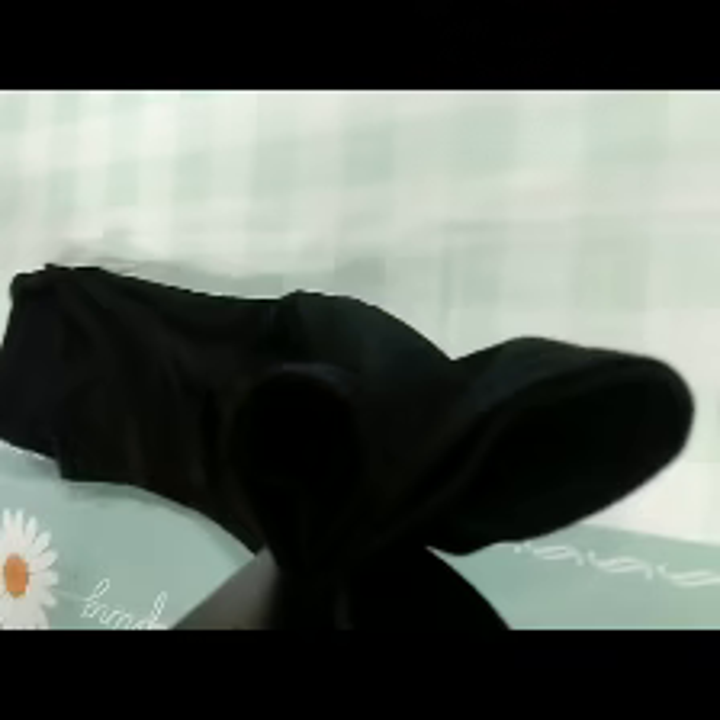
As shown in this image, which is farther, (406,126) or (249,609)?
(406,126)

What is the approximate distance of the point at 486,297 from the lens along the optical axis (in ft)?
1.423

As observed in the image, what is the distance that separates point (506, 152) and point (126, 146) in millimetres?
325

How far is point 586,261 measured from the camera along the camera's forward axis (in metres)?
0.402

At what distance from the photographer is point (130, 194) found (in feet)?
1.976

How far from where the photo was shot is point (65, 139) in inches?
25.49

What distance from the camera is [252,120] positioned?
1.742 ft

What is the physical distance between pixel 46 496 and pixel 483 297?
430 millimetres

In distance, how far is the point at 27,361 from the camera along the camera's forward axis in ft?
2.067

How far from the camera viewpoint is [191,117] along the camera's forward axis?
0.565 metres

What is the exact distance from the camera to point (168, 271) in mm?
576

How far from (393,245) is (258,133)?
143 mm

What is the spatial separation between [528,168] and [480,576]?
0.236m

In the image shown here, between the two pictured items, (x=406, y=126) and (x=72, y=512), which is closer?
(x=406, y=126)

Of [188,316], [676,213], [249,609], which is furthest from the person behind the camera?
[188,316]

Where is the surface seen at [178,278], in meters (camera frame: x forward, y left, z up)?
(0.571, 0.104, 0.095)

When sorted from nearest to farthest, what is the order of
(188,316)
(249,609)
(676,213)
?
(249,609), (676,213), (188,316)

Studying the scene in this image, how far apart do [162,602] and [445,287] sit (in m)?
0.327

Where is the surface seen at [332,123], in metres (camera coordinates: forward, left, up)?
(0.493, -0.013, 0.185)

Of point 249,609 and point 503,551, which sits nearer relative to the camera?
point 249,609

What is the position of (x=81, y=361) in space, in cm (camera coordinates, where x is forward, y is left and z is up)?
(59.6, 18.7, 3.1)

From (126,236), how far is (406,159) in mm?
254

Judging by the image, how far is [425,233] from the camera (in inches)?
17.93
